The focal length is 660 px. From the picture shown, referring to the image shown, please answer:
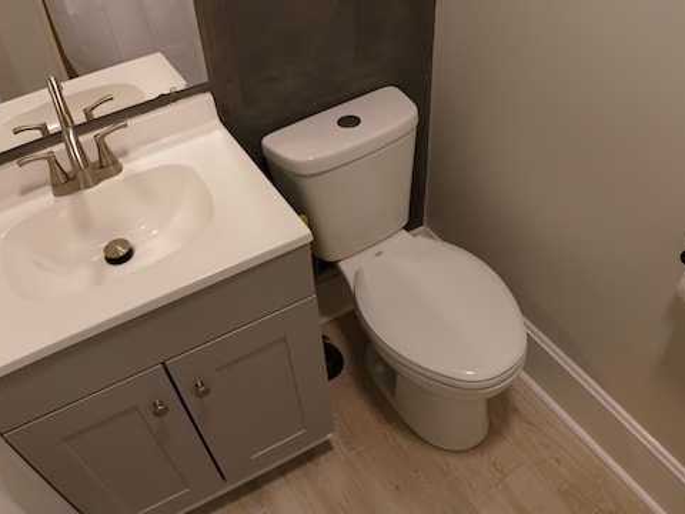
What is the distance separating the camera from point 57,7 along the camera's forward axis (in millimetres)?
1229

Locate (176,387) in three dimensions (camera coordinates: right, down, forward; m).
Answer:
(-0.32, 0.25, 1.28)

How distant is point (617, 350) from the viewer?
151cm

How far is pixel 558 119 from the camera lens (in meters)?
1.38

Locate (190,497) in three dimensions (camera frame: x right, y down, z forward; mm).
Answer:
(-354, 561, 1555)

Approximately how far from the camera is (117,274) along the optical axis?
1306 mm

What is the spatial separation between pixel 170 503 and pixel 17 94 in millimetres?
931

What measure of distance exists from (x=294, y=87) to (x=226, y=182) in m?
0.37

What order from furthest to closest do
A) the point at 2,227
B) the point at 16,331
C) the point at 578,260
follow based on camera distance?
the point at 578,260 > the point at 2,227 > the point at 16,331

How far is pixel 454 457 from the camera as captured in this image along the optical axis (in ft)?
5.69

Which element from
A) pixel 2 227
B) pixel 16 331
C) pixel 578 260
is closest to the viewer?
pixel 16 331

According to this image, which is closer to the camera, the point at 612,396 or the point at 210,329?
the point at 210,329

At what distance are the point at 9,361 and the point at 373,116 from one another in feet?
3.06

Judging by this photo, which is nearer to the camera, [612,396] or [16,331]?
[16,331]

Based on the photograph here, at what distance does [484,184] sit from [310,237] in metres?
0.71

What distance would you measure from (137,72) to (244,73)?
8.8 inches

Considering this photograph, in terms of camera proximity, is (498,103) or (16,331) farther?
(498,103)

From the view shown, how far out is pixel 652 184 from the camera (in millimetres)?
1228

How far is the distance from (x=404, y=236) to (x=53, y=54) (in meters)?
0.91

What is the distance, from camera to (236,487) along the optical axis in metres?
1.68

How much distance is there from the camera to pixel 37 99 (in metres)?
1.30

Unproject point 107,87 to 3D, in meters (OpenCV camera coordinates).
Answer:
(-0.47, -0.34, 1.35)

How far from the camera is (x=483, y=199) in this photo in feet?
5.77
